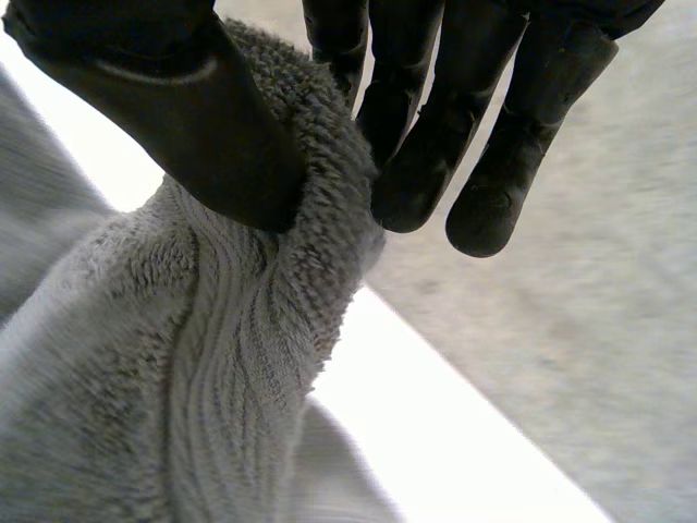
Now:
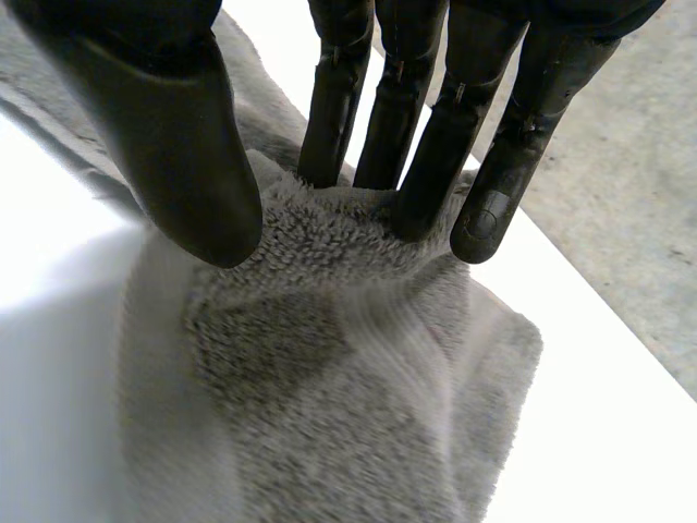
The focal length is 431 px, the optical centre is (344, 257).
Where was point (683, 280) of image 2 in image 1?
[558, 386]
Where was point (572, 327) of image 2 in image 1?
[462, 449]
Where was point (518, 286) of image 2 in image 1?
[406, 415]
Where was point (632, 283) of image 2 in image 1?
[517, 393]
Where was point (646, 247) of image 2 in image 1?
[522, 359]
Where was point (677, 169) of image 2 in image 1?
[533, 289]
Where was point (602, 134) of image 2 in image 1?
[469, 261]
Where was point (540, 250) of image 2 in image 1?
[431, 370]
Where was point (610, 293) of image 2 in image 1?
[501, 403]
